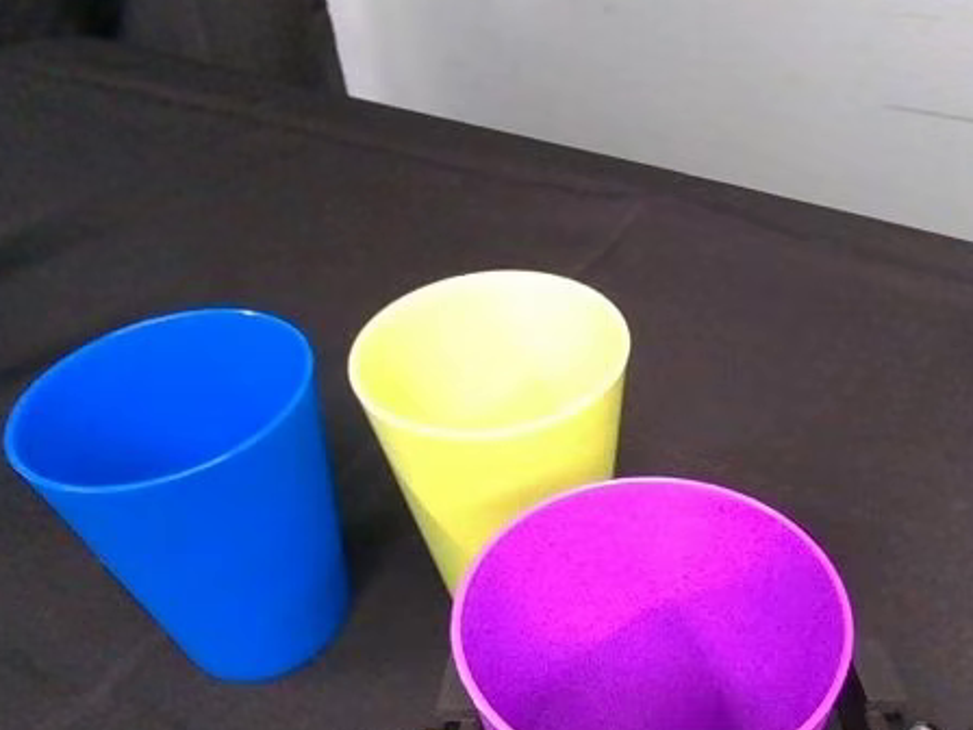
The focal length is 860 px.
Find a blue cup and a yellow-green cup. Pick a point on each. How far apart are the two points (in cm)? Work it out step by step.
Blue cup: at (172, 439), depth: about 22.4 cm
Yellow-green cup: at (485, 379), depth: about 23.2 cm
Gap across the image: about 8.3 cm
Depth gap = 23.2 - 22.4 = 0.8 cm
Total distance = sqrt(gap across the image^2 + depth gap^2) = sqrt(8.3^2 + 0.8^2) = 8.3 cm
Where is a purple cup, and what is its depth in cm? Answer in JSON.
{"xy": [654, 631], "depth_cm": 17.3}
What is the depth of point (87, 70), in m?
0.62
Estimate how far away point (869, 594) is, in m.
0.24
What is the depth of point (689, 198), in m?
0.42
